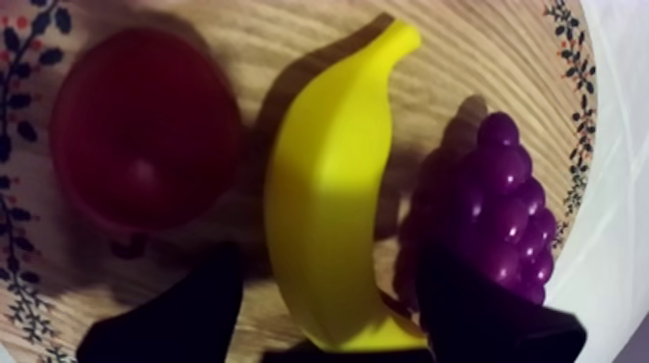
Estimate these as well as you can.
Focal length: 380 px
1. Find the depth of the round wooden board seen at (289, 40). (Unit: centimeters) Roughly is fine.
Its depth is about 12 cm.
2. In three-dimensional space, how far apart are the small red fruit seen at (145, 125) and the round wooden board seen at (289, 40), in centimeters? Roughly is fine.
6 cm or so.
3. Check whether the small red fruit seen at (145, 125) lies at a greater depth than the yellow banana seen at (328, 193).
no
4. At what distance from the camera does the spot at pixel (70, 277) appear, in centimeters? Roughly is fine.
It's 12 cm away.
